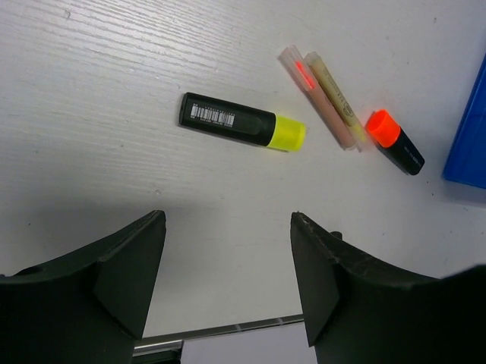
Operator: How wide is the yellow-capped highlighter, so I know how far to open the claw?
Robot: Approximately 2.6 centimeters.
Operator: Tell me the distance from the camera to the yellow-capped highlighter.
Robot: Approximately 21.5 centimeters.
Operator: Guess how far the pen at (291, 57) is from the lens.
Robot: Approximately 23.6 centimeters.
Operator: Kindly provide the distance between the yellow-capped highlighter at (211, 115) and the pen at (291, 57).
Robot: Approximately 8.3 centimeters.
